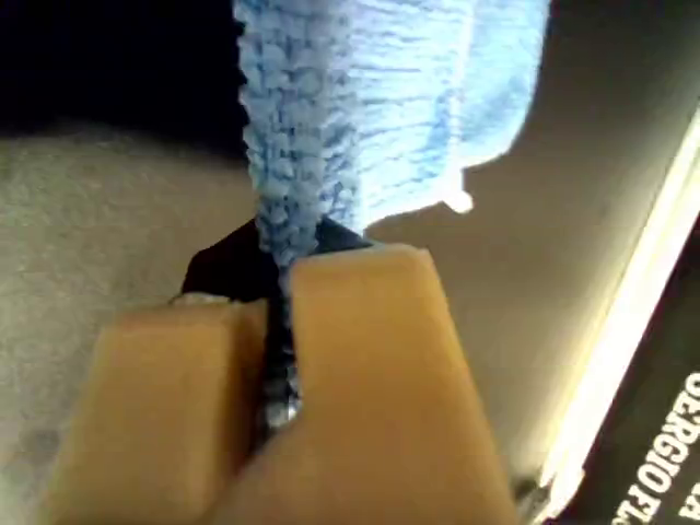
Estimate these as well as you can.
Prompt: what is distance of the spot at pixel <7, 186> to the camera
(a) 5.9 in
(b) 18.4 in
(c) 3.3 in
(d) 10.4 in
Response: (a) 5.9 in

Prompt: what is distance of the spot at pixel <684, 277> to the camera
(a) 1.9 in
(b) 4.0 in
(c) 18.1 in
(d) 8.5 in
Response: (c) 18.1 in

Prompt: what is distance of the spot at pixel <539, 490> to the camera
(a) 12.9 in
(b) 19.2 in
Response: (b) 19.2 in

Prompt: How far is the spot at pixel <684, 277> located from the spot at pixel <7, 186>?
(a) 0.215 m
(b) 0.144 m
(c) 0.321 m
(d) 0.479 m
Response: (d) 0.479 m

